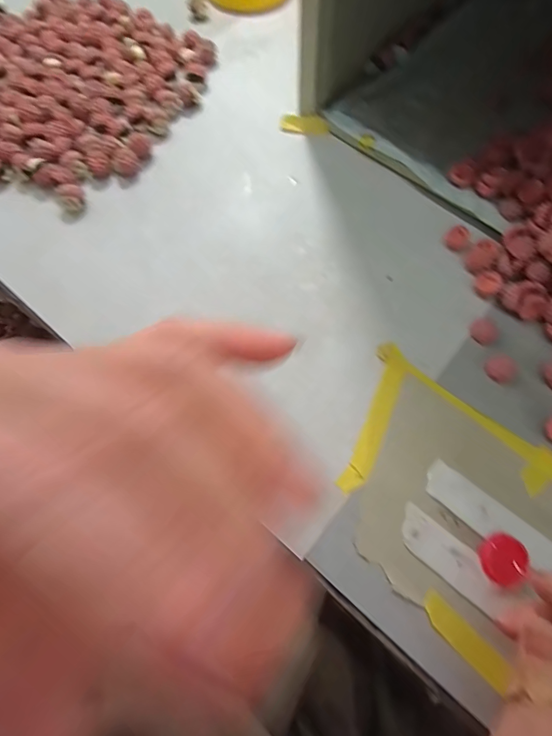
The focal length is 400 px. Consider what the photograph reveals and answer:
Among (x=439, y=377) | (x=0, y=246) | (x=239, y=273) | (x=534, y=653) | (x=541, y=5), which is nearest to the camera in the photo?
(x=534, y=653)

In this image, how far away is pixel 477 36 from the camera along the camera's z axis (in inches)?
15.47

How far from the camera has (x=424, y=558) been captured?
0.25 meters

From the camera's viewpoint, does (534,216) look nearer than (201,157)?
Yes

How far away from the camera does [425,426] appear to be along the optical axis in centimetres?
27.6

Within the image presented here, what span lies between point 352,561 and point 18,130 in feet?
1.47

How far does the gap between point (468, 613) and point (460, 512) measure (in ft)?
0.18

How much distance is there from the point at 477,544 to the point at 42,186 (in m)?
0.44

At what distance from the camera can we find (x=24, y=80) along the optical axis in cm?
38.4

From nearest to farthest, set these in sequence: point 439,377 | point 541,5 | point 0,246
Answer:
point 439,377 → point 0,246 → point 541,5

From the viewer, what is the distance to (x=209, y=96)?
39.7 centimetres

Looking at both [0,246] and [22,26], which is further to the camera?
[22,26]

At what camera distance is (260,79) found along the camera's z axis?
407mm

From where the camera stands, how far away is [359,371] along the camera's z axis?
0.955ft

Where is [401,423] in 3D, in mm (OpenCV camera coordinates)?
(88, 38, 278)

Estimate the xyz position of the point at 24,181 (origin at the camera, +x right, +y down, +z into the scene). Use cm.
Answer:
(-22.2, -16.6, 36.5)

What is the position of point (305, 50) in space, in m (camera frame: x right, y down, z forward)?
(0.025, -0.262, 0.321)

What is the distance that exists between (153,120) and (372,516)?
37.8 cm

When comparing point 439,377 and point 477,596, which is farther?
point 439,377

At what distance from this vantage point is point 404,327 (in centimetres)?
30.7

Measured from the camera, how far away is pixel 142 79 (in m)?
0.38

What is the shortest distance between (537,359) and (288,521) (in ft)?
0.69

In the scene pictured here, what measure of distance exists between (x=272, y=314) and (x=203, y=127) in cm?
21.7
